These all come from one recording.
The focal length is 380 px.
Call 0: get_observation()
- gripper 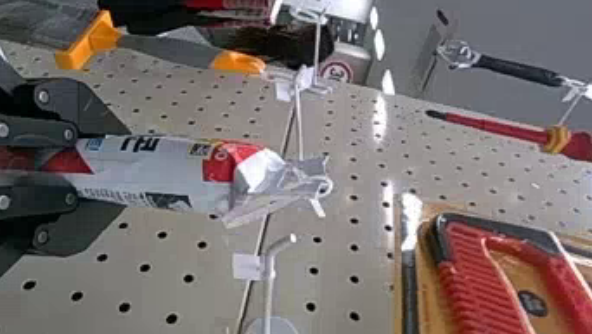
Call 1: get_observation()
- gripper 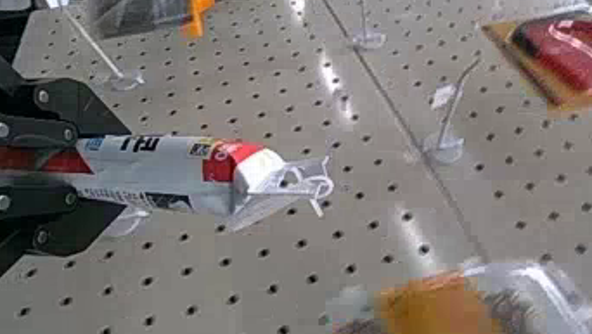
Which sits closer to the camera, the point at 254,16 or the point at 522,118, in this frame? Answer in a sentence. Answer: In the comparison between the point at 254,16 and the point at 522,118, the closer to the camera is the point at 522,118.
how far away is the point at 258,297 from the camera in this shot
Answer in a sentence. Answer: The scene depth at the point at 258,297 is 0.27 m.
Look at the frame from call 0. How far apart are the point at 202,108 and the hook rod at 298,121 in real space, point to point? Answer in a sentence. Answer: The vector from the point at 202,108 to the hook rod at 298,121 has a length of 0.11 m.
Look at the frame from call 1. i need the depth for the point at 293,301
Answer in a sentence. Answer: The point at 293,301 lies at roughly 0.26 m from the camera.
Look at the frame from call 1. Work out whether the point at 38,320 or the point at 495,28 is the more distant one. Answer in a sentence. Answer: As for the point at 38,320 and the point at 495,28, the farther away is the point at 495,28.
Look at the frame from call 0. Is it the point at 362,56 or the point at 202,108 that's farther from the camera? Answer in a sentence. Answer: Seen from the camera, of the point at 362,56 and the point at 202,108 the further one is the point at 362,56.
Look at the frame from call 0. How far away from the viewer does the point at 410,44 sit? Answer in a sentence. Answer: In camera coordinates, the point at 410,44 has a depth of 3.48 m.
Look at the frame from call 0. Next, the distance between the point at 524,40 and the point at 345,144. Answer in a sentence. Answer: The distance separating the point at 524,40 and the point at 345,144 is roughly 3.05 m.
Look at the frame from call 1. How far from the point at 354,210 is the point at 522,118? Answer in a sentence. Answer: In the real scene, the point at 522,118 and the point at 354,210 are separated by 0.20 m, point to point.
